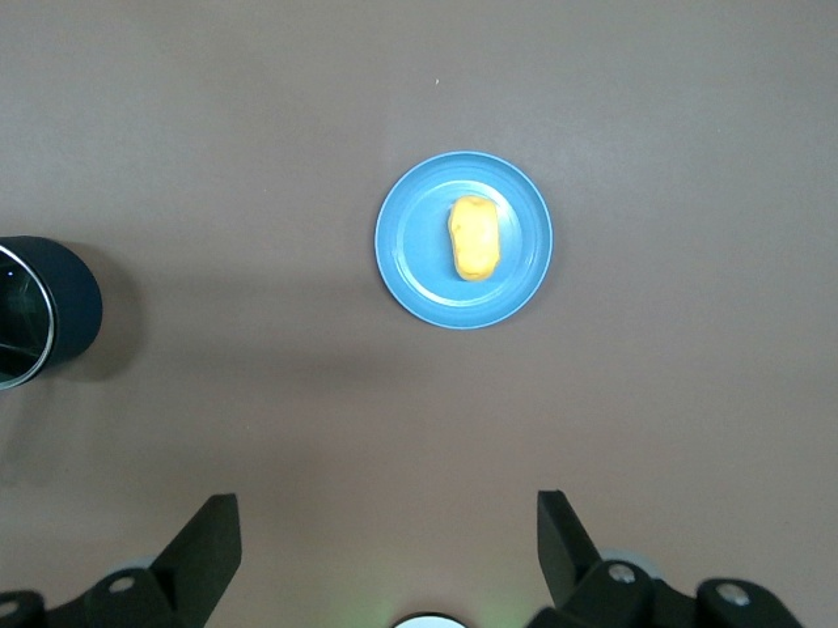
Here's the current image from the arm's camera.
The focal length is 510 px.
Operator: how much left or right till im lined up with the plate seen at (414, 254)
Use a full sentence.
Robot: The off-center distance of the plate seen at (414, 254) from the gripper centerline is 0.6 cm to the right.
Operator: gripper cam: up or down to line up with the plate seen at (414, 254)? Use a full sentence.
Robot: To point right at the plate seen at (414, 254), the image-frame shift for the gripper is up.
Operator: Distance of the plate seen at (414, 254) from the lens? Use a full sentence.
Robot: The range from the camera to the plate seen at (414, 254) is 58.3 cm.
